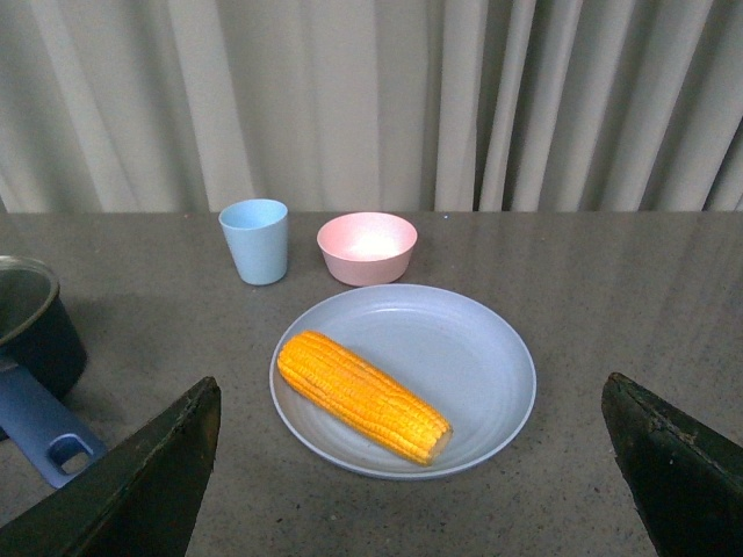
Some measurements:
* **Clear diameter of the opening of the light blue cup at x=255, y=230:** 7 cm
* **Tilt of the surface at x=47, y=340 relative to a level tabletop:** 84°
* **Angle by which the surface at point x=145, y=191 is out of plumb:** 8°
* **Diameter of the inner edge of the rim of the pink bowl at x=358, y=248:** 11 cm
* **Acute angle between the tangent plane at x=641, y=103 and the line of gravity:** 4°
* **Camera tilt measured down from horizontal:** 33°
